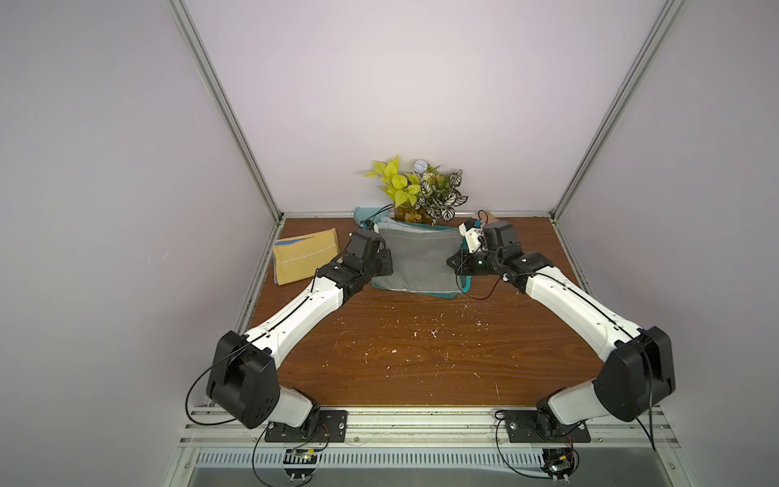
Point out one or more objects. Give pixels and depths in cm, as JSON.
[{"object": "artificial green plant", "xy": [426, 195], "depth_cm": 94.2}, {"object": "aluminium front rail", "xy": [483, 425], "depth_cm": 76.4}]
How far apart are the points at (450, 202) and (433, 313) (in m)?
0.363
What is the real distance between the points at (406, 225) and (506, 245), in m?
0.364
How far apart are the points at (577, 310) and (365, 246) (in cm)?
40.6
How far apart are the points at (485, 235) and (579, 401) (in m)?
0.365
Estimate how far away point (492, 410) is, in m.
0.797
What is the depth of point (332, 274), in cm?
59.6
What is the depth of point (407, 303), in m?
0.971
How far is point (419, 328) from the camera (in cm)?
91.4
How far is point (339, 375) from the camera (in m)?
0.834
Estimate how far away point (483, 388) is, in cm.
81.1
